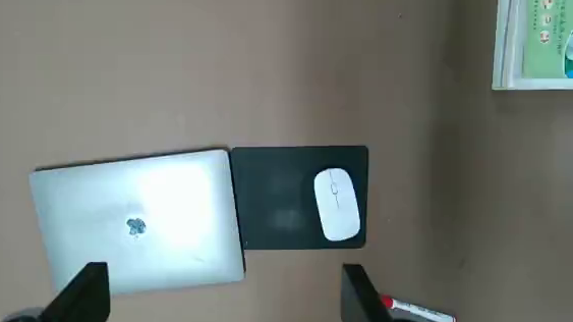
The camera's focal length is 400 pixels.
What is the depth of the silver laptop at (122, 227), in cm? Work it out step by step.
Real size ≈ 30.3 cm
Edge pixels: (42, 237), (235, 214)
Apparent size = √((235 − 42)² + (237 − 214)²) = 194 px
Depth = focal length × real size ÷ apparent size = 400 × 30.3 ÷ 194 = 62.5 cm
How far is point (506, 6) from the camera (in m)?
0.540
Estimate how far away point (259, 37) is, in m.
0.568
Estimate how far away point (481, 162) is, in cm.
59.5
